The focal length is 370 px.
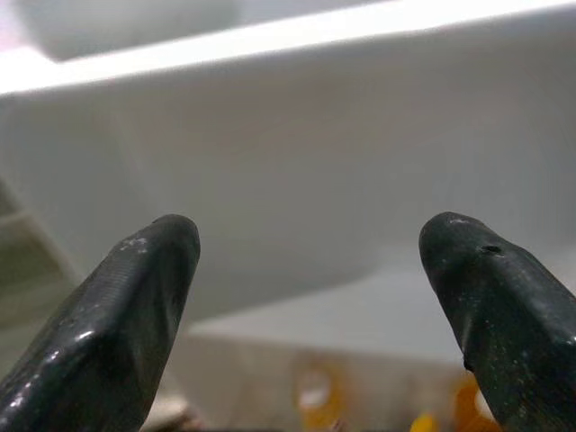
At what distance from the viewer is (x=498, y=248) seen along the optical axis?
2.93 inches

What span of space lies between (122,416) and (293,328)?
8.73 inches

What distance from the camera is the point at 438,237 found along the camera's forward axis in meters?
0.091

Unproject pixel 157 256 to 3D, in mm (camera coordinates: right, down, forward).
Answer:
(-26, 8, 74)

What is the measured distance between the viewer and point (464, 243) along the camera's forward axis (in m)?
0.081

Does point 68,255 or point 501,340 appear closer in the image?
point 501,340

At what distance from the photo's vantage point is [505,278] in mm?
67

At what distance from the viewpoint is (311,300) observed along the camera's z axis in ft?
0.943

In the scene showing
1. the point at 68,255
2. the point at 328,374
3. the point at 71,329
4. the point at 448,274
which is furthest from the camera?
the point at 328,374

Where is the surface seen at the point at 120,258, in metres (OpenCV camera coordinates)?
(-0.032, 0.008, 0.070)

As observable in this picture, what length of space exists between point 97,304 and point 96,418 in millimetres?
17

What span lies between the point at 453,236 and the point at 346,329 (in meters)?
0.196

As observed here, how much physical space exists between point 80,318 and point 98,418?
1.6 centimetres

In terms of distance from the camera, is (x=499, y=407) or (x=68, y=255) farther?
(x=68, y=255)

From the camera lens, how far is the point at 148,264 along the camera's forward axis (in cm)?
7.0

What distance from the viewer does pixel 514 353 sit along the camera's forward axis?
0.210 ft

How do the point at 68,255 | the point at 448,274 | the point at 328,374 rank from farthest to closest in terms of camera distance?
1. the point at 328,374
2. the point at 68,255
3. the point at 448,274

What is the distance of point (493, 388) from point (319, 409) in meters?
0.389

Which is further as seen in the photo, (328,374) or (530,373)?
(328,374)

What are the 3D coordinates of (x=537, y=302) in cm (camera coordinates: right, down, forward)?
(4.1, 1.4, 6.0)

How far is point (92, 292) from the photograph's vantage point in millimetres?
63

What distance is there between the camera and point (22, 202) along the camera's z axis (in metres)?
0.204

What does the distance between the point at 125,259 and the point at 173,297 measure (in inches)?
0.63
